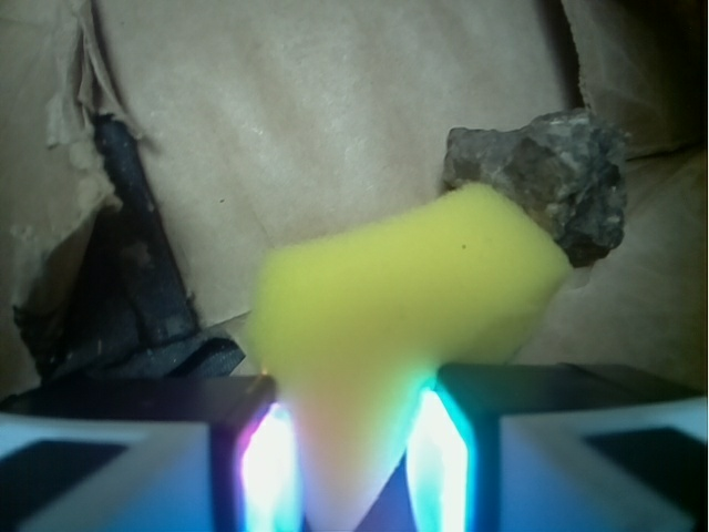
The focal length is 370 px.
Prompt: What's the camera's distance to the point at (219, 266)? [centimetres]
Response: About 8cm

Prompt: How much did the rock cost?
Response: I can't tell the rock's price from a photo.

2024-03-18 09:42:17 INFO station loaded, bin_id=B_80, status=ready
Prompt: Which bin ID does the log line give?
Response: B_80

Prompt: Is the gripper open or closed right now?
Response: Partly open, around something yellow

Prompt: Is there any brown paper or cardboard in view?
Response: Yes, there is brown paper-like material behind the objects.

